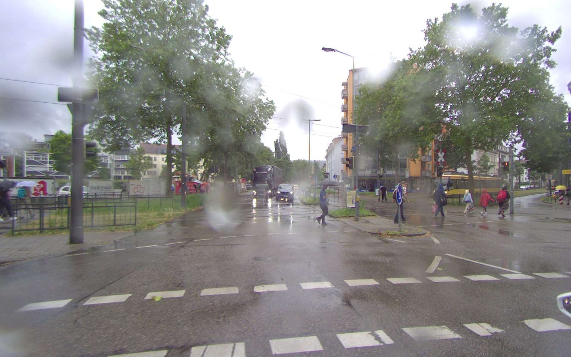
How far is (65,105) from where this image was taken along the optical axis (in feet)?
27.4

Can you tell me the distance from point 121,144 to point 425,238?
2568 centimetres

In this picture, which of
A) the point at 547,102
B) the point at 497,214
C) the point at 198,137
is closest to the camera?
the point at 497,214

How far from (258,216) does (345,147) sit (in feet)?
166

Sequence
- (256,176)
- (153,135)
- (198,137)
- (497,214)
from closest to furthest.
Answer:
1. (497,214)
2. (153,135)
3. (198,137)
4. (256,176)

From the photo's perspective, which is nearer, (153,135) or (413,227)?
(413,227)

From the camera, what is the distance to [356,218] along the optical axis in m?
13.4

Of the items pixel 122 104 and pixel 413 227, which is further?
pixel 122 104

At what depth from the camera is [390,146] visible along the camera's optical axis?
135 feet

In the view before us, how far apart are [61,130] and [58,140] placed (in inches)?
123

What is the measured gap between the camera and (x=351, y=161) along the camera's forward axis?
51.9 ft

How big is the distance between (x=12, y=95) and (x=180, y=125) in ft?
32.3

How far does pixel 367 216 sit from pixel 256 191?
2384cm

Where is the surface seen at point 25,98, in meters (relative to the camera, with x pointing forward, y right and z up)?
(15.21, -13.64, 4.12)

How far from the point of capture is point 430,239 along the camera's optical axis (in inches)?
307

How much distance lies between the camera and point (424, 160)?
192 ft

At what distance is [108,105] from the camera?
22038 millimetres

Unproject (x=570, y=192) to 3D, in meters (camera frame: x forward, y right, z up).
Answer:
(31.70, 30.58, -1.18)

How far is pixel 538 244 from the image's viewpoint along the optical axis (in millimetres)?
7405

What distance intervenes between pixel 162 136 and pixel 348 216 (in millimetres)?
20979

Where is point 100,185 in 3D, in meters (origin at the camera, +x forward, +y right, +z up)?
(25.60, -16.34, -0.38)

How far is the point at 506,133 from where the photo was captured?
2310 cm

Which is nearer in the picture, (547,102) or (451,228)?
(451,228)
